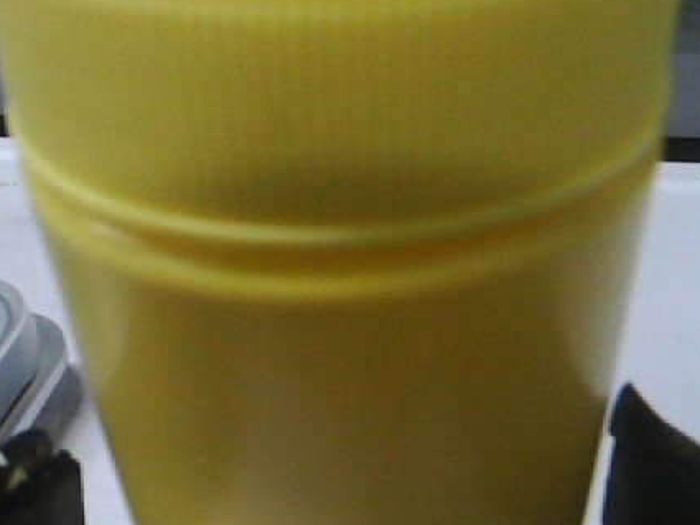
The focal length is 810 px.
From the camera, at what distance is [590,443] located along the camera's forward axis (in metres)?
0.109

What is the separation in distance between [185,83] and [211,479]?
4.1 centimetres

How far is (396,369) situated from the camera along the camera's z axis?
0.259 ft

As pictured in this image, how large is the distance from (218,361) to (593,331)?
0.048 meters

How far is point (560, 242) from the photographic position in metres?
0.092

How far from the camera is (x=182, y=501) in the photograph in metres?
0.090

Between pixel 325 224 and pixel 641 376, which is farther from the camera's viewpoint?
pixel 641 376

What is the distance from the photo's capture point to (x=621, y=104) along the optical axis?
9.9 cm

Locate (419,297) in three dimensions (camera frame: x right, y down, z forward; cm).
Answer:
(0.7, 0.3, 7.8)

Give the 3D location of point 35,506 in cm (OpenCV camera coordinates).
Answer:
(-3.9, 3.0, 10.0)

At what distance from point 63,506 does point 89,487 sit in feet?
0.385

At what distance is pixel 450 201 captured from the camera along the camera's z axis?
8.2 centimetres

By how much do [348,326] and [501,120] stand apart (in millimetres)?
26

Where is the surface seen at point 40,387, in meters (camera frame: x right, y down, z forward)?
(-0.085, 0.035, 0.222)

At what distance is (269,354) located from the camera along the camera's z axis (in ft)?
0.251

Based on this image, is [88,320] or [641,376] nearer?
[88,320]

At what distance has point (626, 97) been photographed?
100 mm

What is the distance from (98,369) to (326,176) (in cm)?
3.5

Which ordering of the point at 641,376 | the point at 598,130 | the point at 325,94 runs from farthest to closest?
the point at 641,376 → the point at 598,130 → the point at 325,94

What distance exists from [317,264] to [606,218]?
42 millimetres

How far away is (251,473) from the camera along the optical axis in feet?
0.274

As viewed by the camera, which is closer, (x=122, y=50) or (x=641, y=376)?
(x=122, y=50)

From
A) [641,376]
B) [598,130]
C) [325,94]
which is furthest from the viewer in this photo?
[641,376]
